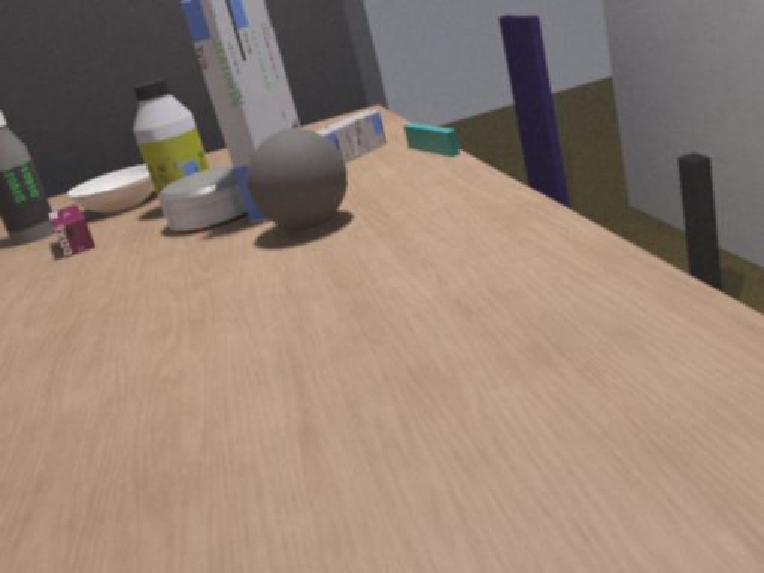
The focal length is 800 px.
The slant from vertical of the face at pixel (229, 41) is 1 deg.
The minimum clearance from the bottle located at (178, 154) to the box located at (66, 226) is 69 mm.
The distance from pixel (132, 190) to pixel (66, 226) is 120 mm.
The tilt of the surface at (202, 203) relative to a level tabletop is 89 deg.
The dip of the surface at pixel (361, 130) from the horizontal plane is 90 deg.
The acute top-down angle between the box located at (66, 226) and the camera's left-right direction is 64 deg.
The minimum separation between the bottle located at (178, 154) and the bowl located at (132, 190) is 41 mm.
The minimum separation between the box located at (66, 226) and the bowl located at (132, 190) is 34 mm.
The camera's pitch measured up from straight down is 69 deg.
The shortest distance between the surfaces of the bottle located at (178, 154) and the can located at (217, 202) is 7 mm.
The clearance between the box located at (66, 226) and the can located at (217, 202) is 68 mm.
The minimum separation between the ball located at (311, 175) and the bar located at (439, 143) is 124 mm.
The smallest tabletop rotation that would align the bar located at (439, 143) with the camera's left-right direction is 64 deg.
